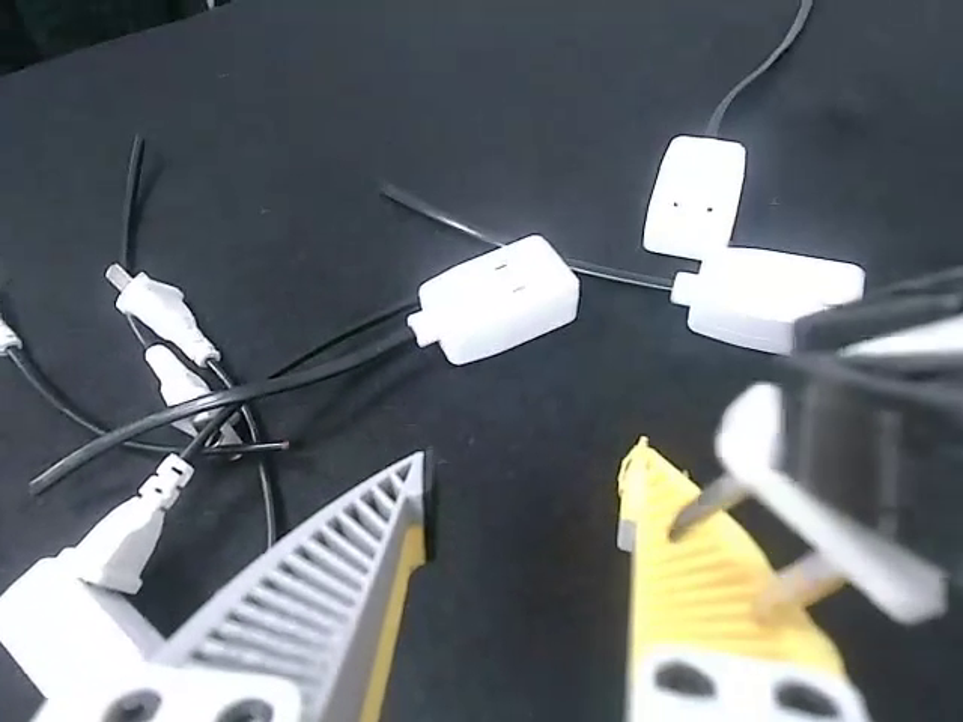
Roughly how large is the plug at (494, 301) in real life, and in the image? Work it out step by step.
Real size ≈ 5.7 cm
Edge pixels: (416, 335), (570, 270)
Size in the image = √((570 − 416)² + (335 − 270)²) = 167 px
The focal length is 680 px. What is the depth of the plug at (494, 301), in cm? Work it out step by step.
Depth = focal length × real size / size in the image = 680 × 5.7 / 167 = 23.2 cm
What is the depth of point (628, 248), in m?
0.262
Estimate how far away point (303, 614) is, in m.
0.085
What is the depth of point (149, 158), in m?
0.315
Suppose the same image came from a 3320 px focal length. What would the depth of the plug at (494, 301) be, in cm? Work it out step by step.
Depth = focal length × real size / size in the image = 3320 × 5.7 / 167 = 113.3 cm
